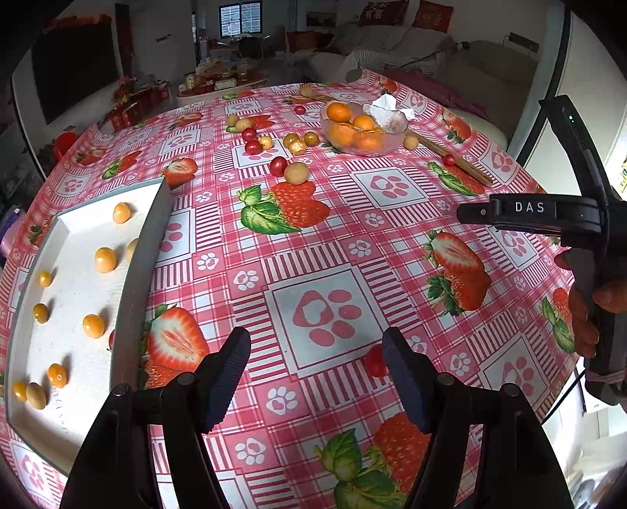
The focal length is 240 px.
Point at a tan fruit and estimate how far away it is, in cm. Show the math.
Location: (297, 172)
Edges: (285, 169), (308, 177)
Span in the image = √((308 - 285)² + (177 - 169)²) = 24 px
Actual span ≈ 2.5 cm
Distance = focal length × actual span / span in the image = 240 × 2.5 / 24 = 25.0 cm
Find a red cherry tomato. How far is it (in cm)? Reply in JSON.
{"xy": [279, 163], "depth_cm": 24.7}
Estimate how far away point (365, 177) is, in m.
0.270
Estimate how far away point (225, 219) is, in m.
0.221
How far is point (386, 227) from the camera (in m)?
0.222
